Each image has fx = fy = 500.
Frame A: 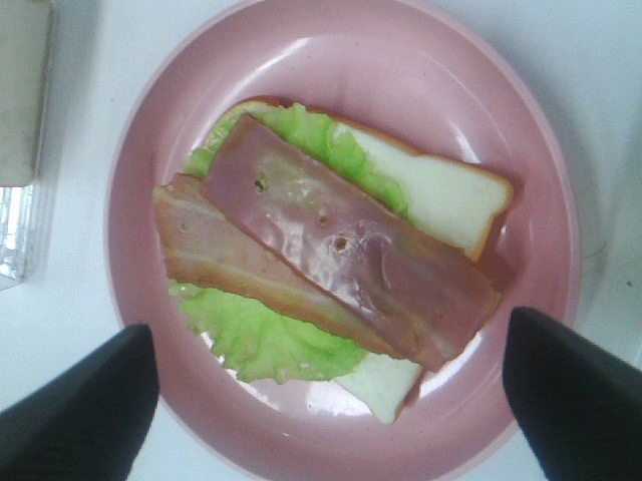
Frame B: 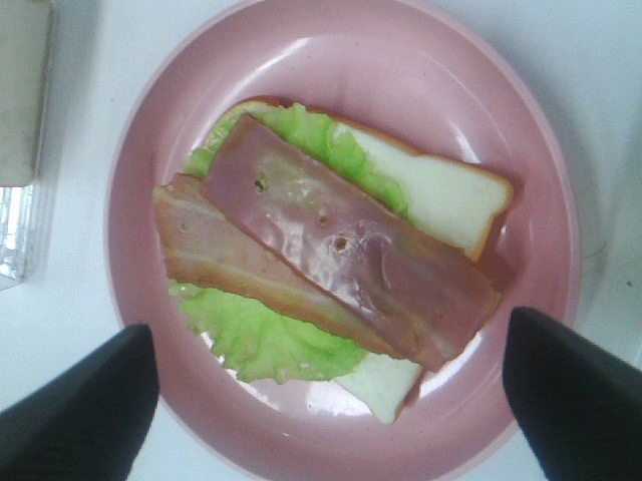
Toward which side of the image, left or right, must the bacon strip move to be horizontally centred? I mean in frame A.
left
